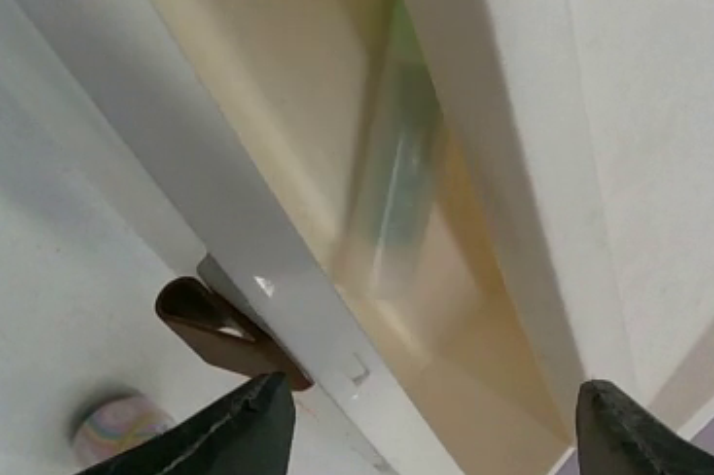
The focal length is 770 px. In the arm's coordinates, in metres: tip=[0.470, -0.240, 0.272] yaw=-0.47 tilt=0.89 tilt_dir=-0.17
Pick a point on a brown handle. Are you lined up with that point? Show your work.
Brown handle: pixel (209, 324)
Going straight down, the gripper lands at: (366, 352)
Offset right in the picture ≈ -0.017 m
Offset up in the picture ≈ 0.002 m
Picture right, in the arm's axes = (cos(yaw), sin(yaw)) = (cos(-0.47), sin(-0.47)) = (0.892, -0.453)
Picture up, in the arm's axes = (-sin(yaw), cos(yaw)) = (0.453, 0.892)
Move = offset right × picture right + offset up × picture up = -0.017 × (0.892, -0.453) + 0.002 × (0.453, 0.892) = (-0.014, 0.009) m
Target = tip + move = (0.470, -0.240) + (-0.014, 0.009) = (0.456, -0.231) m
Length of the move = √((-0.014)² + 0.009²) = 0.017 m
Lined up (within 0.02 m)? 0.017 < 0.02, so yes
